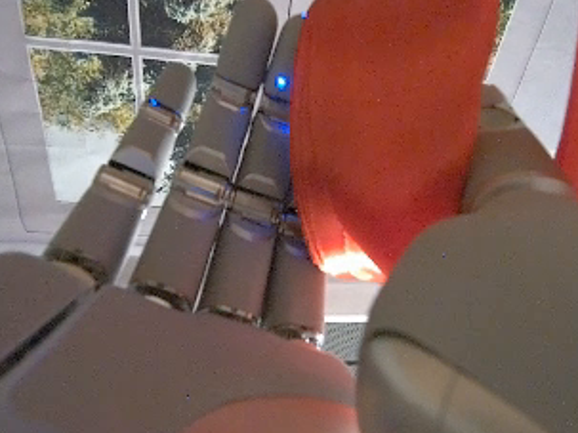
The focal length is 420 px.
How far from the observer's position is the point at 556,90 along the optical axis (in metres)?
0.592

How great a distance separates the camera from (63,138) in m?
0.537

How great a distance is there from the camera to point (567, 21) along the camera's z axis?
543 mm

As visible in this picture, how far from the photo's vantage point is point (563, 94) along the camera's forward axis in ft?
1.956

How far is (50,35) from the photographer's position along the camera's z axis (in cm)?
47.1

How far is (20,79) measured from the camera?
19.38 inches

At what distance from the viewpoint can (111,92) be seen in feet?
1.686

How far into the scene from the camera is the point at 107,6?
46.2 centimetres
